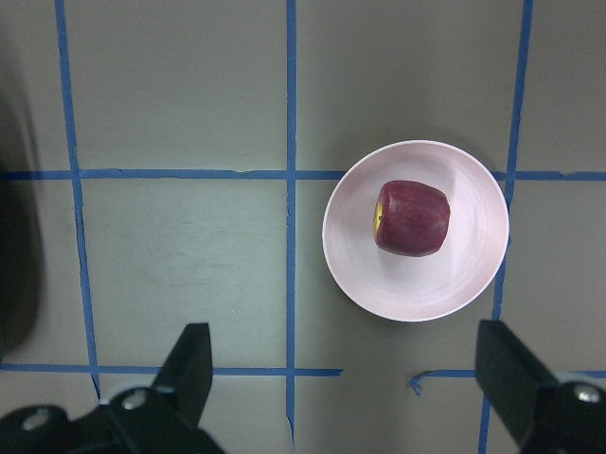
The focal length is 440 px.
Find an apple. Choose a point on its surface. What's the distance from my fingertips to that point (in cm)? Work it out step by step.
Where the fingertips would meet: at (342, 332), depth ≈ 15.9 cm
Apple: at (411, 210), depth ≈ 41.7 cm
Forward = object depth - fingertip depth = 41.7 - 15.9 = 25.8 cm
Right of the fingertips ≈ 8.3 cm
Down from the fingertips ≈ -5.3 cm
Straight-line distance = √(forward² + right² + down²) = √(25.8² + 8.3² + (-5.3)²) = 27.6 cm
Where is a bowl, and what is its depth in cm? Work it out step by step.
Position in the image: (396, 288)
Edge pixels: (349, 296), (481, 165)
Span in pixels = √((481 - 349)² + (296 - 165)²) = 186 px
True span ≈ 19.7 cm
Depth = focal length × true span / span in pixels = 440 × 19.7 / 186 = 46.6 cm
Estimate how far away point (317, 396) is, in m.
0.543
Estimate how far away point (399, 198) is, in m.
0.422
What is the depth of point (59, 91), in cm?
47.5
